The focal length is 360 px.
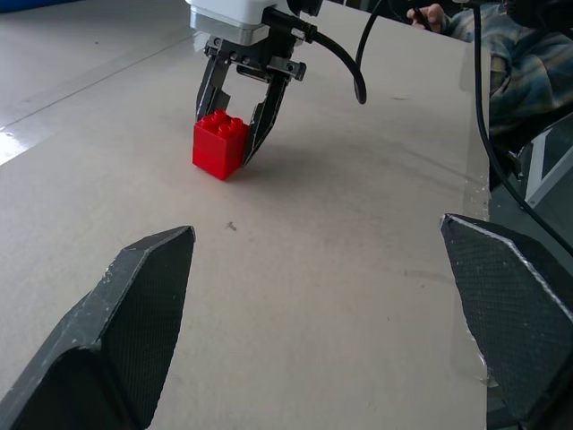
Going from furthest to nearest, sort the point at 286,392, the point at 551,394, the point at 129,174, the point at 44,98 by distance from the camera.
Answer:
the point at 44,98 → the point at 129,174 → the point at 286,392 → the point at 551,394

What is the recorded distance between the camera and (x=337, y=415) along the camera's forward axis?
0.166 meters

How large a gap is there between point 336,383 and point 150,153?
0.220 metres

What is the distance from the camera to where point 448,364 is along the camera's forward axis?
0.634ft

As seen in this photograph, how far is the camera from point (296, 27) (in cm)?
22.9

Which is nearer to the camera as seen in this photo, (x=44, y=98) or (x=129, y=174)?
(x=129, y=174)

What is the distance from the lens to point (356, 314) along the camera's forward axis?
207 millimetres

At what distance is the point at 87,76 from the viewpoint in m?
0.359

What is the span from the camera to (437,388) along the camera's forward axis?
0.597 ft

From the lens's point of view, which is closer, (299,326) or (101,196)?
(299,326)

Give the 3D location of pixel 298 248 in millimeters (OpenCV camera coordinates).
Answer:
(8, 21, 236)

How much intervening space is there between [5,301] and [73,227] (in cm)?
5.6

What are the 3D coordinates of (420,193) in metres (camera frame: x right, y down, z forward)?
(0.113, -0.020, 0.298)

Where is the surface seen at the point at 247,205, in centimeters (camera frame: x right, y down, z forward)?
(-2.8, -0.8, 25.8)

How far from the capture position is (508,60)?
826mm

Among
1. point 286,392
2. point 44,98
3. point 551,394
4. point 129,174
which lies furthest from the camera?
point 44,98

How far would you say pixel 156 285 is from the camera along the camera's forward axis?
0.245 feet

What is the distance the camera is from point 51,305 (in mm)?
187

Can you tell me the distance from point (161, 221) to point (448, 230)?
0.620 feet

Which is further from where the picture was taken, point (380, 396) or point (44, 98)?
point (44, 98)

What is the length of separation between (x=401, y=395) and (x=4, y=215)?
26.2 cm

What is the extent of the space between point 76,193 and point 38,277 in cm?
7.0

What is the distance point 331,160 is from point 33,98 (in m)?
0.282
